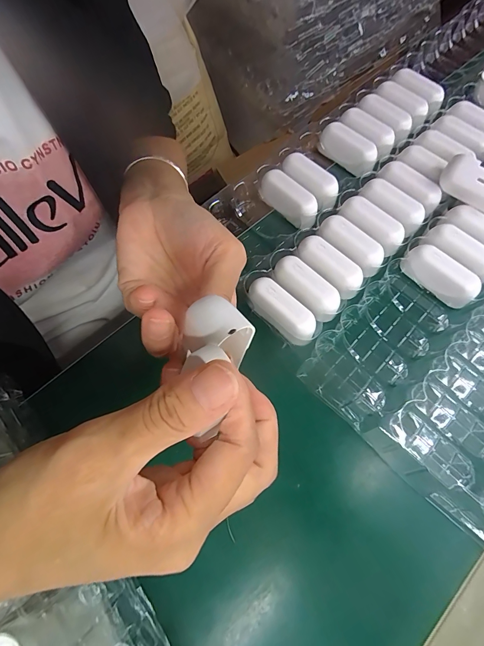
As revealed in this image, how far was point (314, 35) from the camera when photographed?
27.17 inches

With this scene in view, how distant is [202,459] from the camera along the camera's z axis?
130 mm

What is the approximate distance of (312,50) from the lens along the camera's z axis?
0.721 meters

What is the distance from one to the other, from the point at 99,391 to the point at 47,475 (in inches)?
7.06

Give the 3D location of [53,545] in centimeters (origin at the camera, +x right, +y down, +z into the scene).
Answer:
(-6.1, 7.2, 10.5)

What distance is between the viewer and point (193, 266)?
7.78 inches

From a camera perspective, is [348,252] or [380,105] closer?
[348,252]

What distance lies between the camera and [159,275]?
0.204 m

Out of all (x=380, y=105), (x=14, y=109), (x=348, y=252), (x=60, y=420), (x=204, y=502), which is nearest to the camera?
(x=204, y=502)

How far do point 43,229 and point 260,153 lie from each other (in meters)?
0.742

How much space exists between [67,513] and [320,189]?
0.990 ft

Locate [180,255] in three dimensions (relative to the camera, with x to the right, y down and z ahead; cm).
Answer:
(-3.8, -4.2, 20.1)

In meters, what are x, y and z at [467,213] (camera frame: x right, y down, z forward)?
(0.204, -0.099, 0.292)

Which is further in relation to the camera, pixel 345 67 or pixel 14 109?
pixel 345 67

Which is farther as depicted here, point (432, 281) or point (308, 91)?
point (308, 91)

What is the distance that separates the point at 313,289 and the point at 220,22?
85.7 cm

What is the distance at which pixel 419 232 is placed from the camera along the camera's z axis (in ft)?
0.973

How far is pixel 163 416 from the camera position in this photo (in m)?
0.109

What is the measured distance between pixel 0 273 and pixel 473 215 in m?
0.388

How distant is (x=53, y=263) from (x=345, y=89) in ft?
3.068

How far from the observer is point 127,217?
0.661 feet

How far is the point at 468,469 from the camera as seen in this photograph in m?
0.232

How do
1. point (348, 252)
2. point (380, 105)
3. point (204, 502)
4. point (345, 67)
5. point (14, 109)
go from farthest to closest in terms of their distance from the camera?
1. point (345, 67)
2. point (380, 105)
3. point (348, 252)
4. point (14, 109)
5. point (204, 502)
